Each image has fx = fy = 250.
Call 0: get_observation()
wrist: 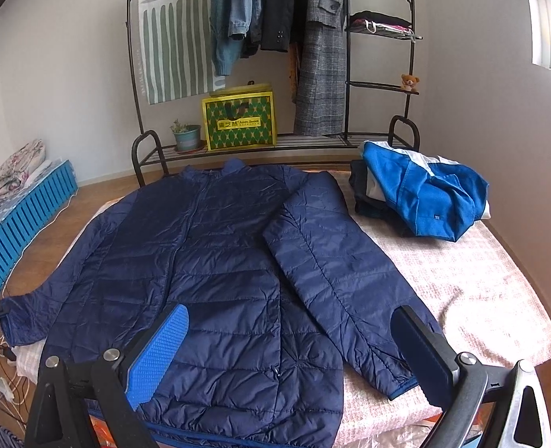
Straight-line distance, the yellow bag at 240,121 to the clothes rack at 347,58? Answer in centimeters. 59.9
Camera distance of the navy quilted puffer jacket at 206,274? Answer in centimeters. 38.5
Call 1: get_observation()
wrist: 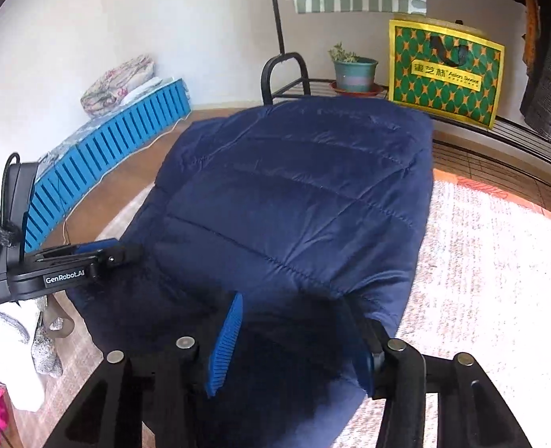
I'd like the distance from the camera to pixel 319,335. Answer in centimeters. 10.9
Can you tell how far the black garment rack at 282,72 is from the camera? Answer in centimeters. 118.8
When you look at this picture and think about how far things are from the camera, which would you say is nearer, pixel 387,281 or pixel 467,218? pixel 387,281
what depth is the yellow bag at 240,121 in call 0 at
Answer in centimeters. 106.4
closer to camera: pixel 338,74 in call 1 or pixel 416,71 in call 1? pixel 416,71 in call 1
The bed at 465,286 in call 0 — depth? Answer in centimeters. 33.9
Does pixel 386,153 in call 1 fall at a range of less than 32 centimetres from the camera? yes
